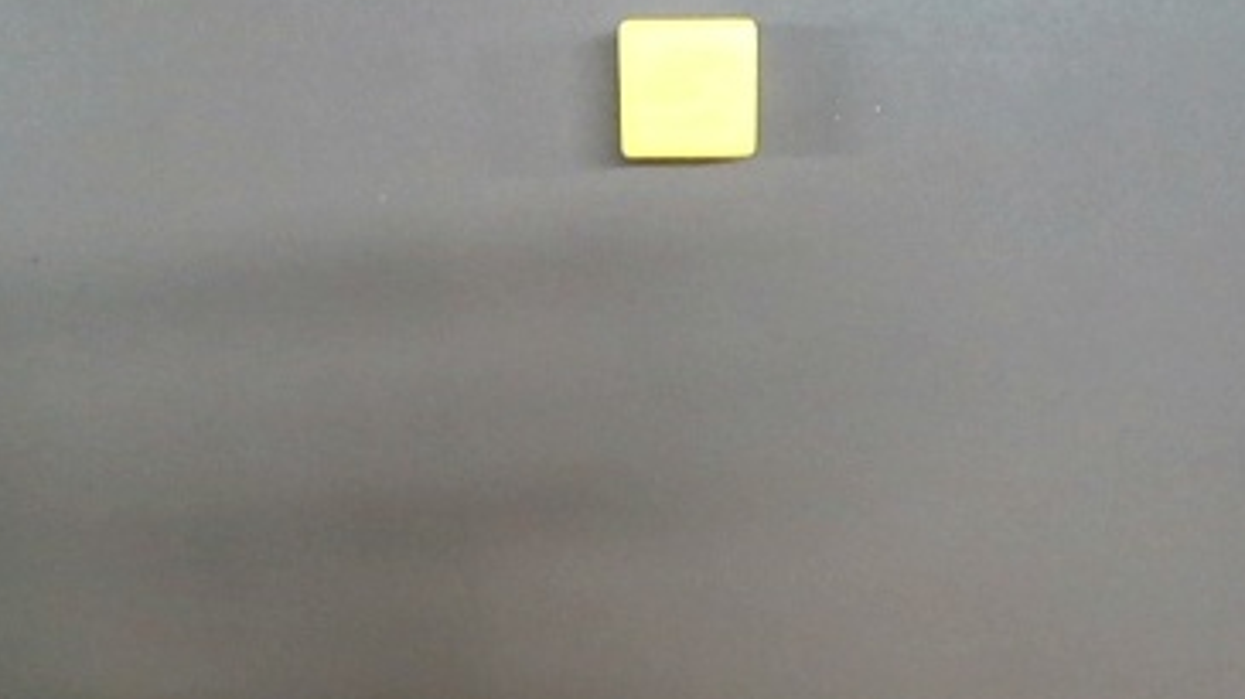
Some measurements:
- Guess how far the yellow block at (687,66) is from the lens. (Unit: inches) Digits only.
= 19.2
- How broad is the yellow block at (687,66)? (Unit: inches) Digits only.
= 1.9
